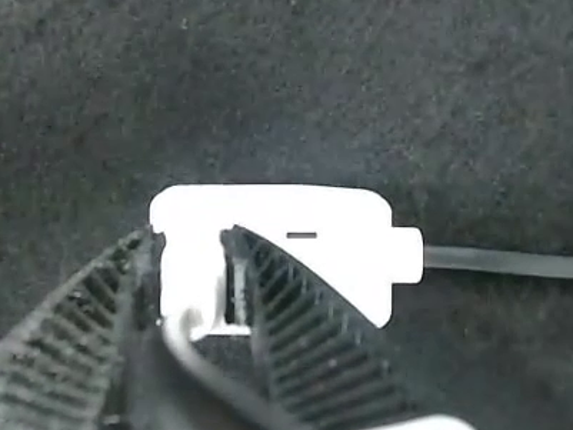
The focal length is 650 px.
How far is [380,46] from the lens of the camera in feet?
0.46

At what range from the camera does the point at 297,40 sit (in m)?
0.14

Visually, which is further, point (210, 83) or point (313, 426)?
point (210, 83)

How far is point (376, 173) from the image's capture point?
0.14 m

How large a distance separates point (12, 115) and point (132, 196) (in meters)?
0.03

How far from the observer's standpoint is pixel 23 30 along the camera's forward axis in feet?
0.45

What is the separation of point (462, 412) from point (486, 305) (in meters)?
0.03

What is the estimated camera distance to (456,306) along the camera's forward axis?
0.487 ft

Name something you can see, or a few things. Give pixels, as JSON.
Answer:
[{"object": "white plug", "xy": [317, 259]}, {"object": "thin cord", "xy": [560, 262]}]

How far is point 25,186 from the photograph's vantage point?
14.4 centimetres

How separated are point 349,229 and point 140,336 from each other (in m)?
0.05

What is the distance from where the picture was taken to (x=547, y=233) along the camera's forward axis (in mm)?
146

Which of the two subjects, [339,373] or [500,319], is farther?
[500,319]

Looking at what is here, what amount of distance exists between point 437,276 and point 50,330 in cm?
8.5

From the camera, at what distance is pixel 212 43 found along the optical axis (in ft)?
0.46

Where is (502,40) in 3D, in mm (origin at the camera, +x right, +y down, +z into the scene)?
(45, -37, 139)

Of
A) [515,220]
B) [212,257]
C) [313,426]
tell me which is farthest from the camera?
[515,220]

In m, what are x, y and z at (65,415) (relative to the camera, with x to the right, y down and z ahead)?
(-0.029, 0.026, 0.084)
